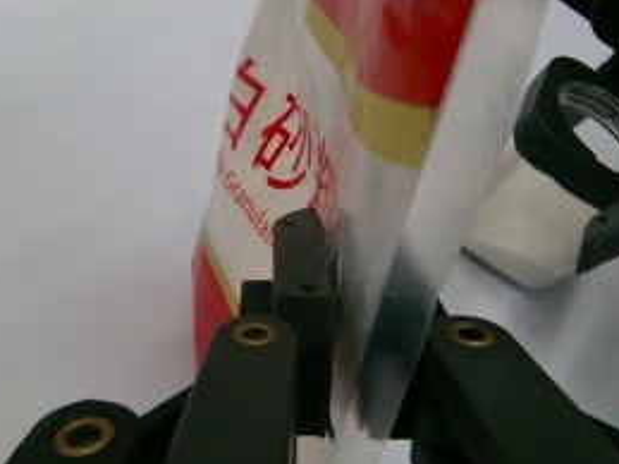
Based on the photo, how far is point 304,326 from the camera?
8.3 centimetres

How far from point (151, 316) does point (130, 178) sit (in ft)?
0.219

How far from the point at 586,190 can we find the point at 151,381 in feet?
0.621

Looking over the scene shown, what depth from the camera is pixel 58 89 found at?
0.782ft

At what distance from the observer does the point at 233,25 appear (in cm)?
31.0

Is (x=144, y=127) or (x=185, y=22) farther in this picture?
(x=185, y=22)

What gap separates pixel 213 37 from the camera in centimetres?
29.7

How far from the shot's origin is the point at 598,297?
302 millimetres

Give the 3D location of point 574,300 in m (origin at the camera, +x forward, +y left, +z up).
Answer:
(0.294, -0.146, -0.038)

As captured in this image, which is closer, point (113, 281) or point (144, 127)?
point (113, 281)

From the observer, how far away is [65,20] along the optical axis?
263 mm

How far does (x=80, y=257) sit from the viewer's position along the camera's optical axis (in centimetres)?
20.0

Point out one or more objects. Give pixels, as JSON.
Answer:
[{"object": "bag", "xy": [333, 139]}]

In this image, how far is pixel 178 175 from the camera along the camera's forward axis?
0.780 feet

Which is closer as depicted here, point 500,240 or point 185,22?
point 500,240

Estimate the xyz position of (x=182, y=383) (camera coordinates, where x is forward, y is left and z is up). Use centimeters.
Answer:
(18.9, 4.7, -5.7)

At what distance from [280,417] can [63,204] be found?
18.2cm

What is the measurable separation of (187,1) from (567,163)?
22.6 centimetres
